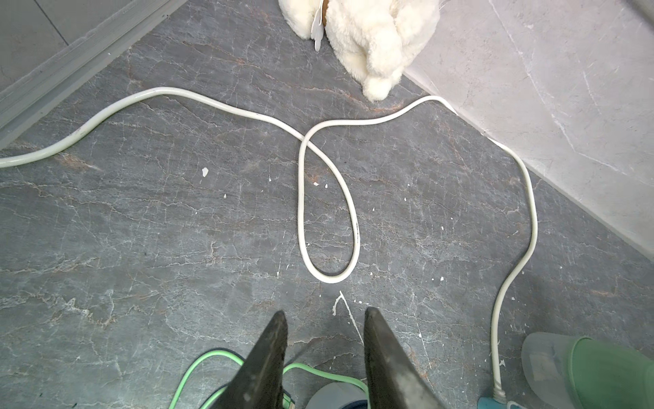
What depth does the camera see pixel <250, 261> at? 9.7 inches
Which is farther from the spot the photo was taken from, pixel <239, 111> or pixel <409, 380>? Pixel <239, 111>
Pixel <570, 248> vs pixel <272, 379>: is the first one farther from the camera? Return a boolean. True
At what distance from the camera does pixel <332, 130> appear? 13.1 inches
